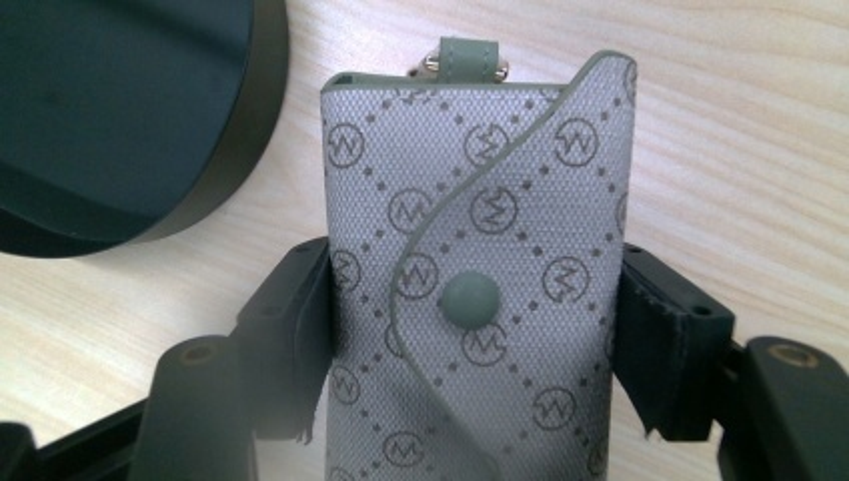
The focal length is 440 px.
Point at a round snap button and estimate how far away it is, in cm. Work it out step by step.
Location: (469, 299)
Endpoints: (457, 325), (483, 275)
Apparent size = √((483 - 457)² + (325 - 275)²) = 56 px
Actual size ≈ 1.0 cm
Depth = focal length × actual size / apparent size = 440 × 1.0 / 56 = 7.9 cm
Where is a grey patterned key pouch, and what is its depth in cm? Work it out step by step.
Location: (475, 165)
Endpoints: (331, 259), (619, 259)
Apparent size = 619 - 331 = 288 px
Actual size ≈ 5.3 cm
Depth = focal length × actual size / apparent size = 440 × 5.3 / 288 = 8.1 cm
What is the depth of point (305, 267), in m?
0.082
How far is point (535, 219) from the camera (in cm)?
7.5
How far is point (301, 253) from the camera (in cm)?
9.0
